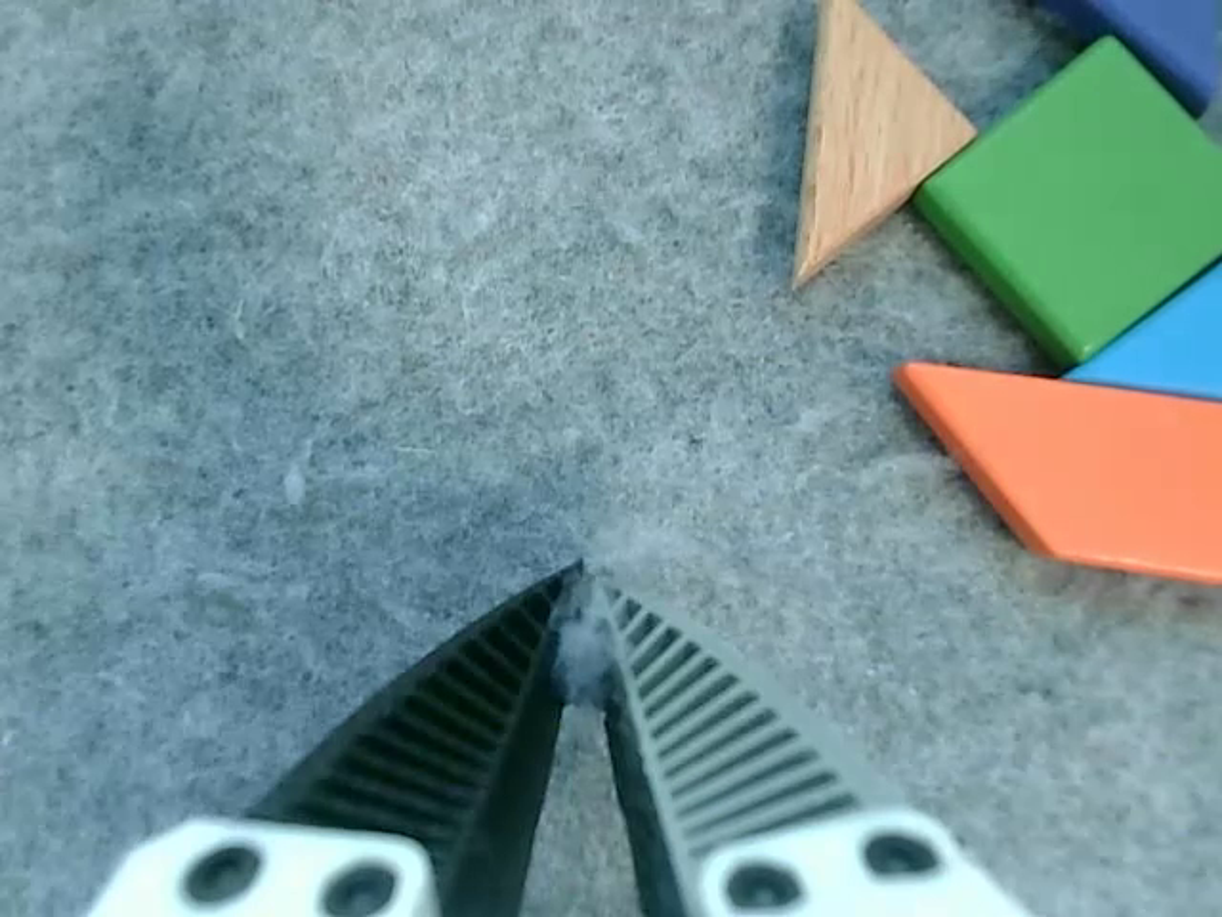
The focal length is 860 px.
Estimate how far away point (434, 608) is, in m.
0.136
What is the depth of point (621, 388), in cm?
13.6
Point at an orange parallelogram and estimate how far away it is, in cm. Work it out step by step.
Location: (1100, 476)
Edges: (1048, 555), (1072, 382)
Apparent size = sqrt((1072 - 1048)^2 + (555 - 382)^2) = 175 px
Real size: about 2.4 cm
Distance from the camera = focal length * real size / apparent size = 860 * 2.4 / 175 = 11.8 cm
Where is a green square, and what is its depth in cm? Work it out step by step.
Location: (1083, 209)
Edges: (989, 286), (1192, 120)
Apparent size = sqrt((1192 - 989)^2 + (286 - 120)^2) = 262 px
Real size: about 3.6 cm
Distance from the camera = focal length * real size / apparent size = 860 * 3.6 / 262 = 11.8 cm
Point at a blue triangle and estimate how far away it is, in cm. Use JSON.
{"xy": [1169, 33], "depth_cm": 12.3}
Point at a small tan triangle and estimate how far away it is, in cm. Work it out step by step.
Location: (884, 125)
Edges: (806, 141), (952, 155)
Apparent size = sqrt((952 - 806)^2 + (155 - 141)^2) = 147 px
Real size: about 2.1 cm
Distance from the camera = focal length * real size / apparent size = 860 * 2.1 / 147 = 12.3 cm
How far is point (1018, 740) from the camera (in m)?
0.125
